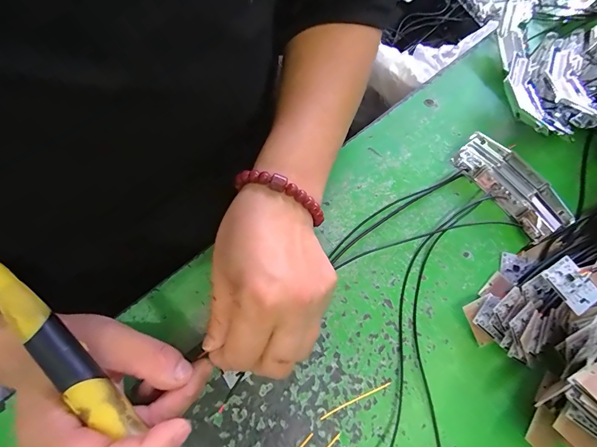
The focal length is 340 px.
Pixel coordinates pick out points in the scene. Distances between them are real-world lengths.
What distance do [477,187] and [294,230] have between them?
17.6 centimetres

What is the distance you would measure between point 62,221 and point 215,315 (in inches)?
6.19

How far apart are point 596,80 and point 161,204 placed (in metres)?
0.396

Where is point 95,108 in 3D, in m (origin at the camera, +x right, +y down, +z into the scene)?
(-0.167, -0.095, 0.291)

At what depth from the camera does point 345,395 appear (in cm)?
23.4

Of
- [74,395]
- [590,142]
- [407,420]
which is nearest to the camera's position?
[74,395]

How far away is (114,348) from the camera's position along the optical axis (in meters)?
0.192

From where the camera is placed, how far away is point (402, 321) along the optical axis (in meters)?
0.249

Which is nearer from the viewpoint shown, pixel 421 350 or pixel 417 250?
pixel 421 350

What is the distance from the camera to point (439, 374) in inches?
9.26

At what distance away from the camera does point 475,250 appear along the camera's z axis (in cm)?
26.6

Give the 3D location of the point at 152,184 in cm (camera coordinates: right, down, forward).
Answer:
(-12.6, -3.4, 30.5)

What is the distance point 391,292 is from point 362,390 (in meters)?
0.073

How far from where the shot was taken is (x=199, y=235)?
31.3cm

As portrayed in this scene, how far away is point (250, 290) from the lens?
0.185 meters

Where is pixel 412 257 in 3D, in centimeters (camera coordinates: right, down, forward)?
(9.2, 2.8, 26.7)

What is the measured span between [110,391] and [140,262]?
5.51 inches

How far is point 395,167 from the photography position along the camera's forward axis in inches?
11.72

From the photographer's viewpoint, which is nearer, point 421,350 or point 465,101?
point 421,350

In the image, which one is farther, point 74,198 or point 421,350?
point 74,198

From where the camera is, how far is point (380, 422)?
0.743 ft

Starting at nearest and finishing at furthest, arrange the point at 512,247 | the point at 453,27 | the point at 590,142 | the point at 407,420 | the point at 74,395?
1. the point at 74,395
2. the point at 407,420
3. the point at 512,247
4. the point at 590,142
5. the point at 453,27

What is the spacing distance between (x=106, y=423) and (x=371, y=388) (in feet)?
0.522
